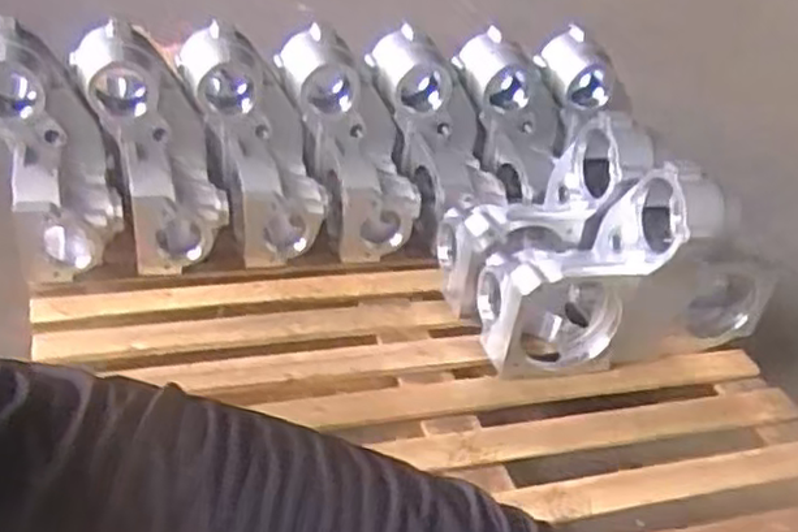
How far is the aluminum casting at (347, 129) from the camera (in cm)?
150.1
